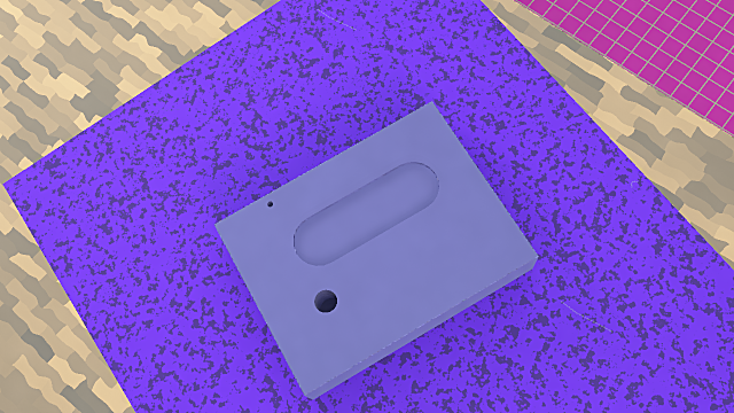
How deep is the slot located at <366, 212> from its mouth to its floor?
~0.3 centimetres
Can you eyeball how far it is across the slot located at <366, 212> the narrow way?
~3.7 centimetres
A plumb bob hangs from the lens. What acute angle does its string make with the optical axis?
~19°
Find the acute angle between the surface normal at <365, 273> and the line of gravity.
~0°
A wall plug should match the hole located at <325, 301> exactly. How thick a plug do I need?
~1.6 centimetres
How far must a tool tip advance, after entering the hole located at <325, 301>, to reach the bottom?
~2.8 centimetres
